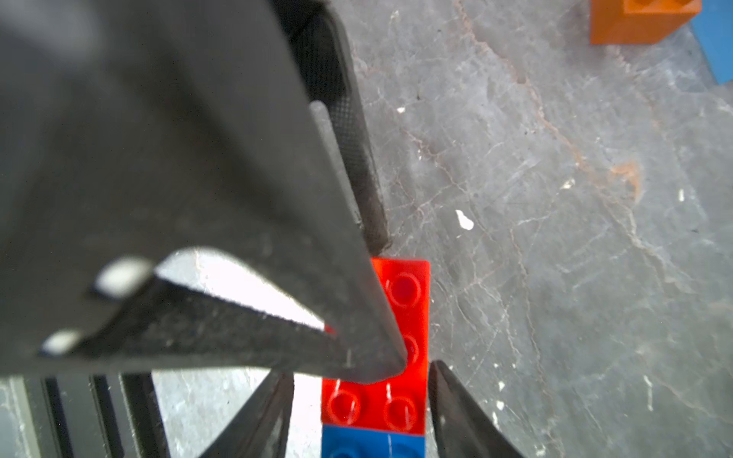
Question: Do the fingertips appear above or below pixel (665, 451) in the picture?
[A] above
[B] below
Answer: A

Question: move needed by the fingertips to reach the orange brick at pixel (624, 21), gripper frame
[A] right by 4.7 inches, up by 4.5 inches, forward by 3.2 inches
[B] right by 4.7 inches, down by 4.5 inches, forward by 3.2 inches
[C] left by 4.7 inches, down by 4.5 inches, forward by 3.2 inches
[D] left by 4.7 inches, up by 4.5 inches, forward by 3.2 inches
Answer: A

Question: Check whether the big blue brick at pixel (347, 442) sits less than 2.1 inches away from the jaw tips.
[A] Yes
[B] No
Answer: A

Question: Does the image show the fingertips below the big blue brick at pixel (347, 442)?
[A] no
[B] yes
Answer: A

